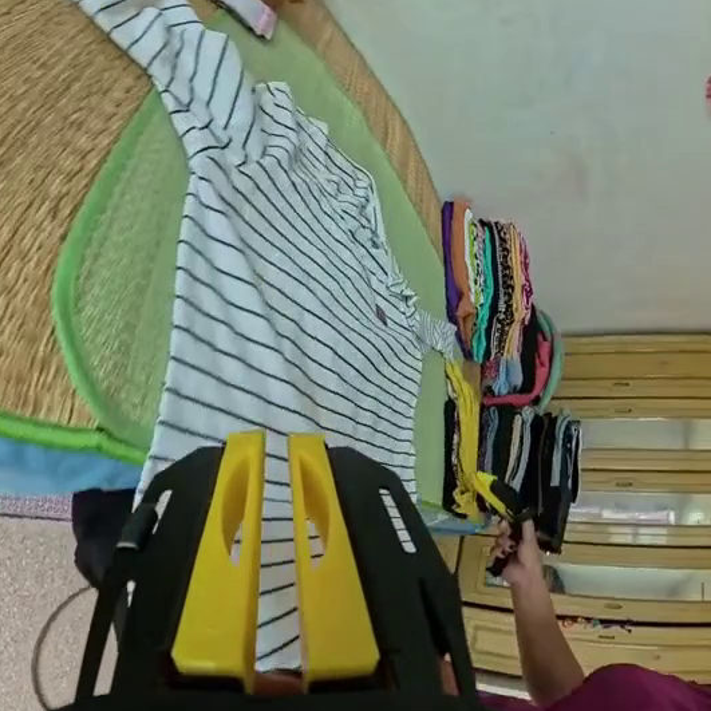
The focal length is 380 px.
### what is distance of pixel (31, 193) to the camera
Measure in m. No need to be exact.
~0.25 meters

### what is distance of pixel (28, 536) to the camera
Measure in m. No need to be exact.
~0.67 meters

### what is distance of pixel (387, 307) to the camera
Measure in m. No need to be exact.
~0.96 meters

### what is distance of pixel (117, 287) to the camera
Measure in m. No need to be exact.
~0.32 meters

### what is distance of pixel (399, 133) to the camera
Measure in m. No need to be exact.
~1.44 meters

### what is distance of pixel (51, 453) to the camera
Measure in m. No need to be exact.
~0.24 meters

